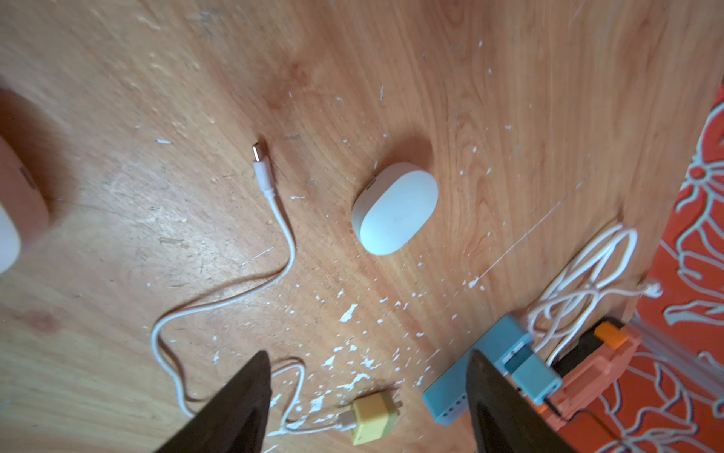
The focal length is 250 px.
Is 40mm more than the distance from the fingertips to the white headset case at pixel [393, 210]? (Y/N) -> N
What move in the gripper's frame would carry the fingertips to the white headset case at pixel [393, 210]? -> right: 17mm, up: 23mm and forward: 77mm
